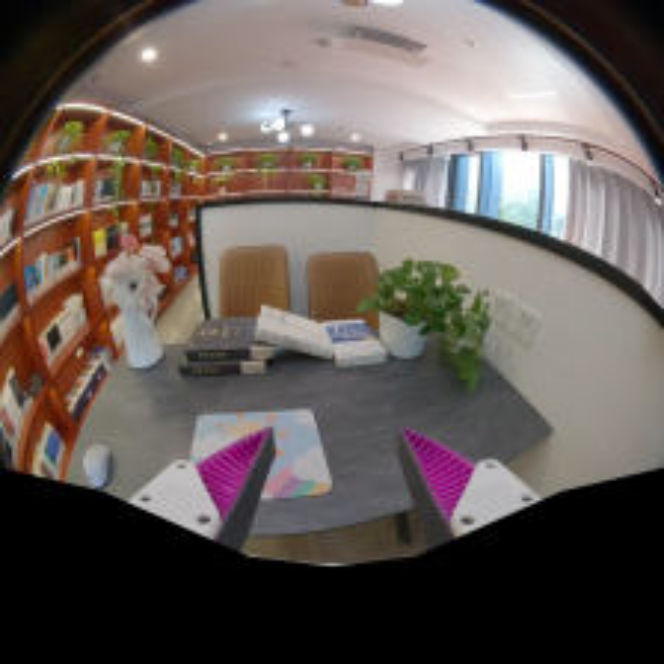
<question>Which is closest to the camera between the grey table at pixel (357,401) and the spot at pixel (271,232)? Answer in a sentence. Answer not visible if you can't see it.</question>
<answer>In the depth comparison of the grey table at pixel (357,401) and the spot at pixel (271,232), the closer one is the grey table at pixel (357,401).</answer>
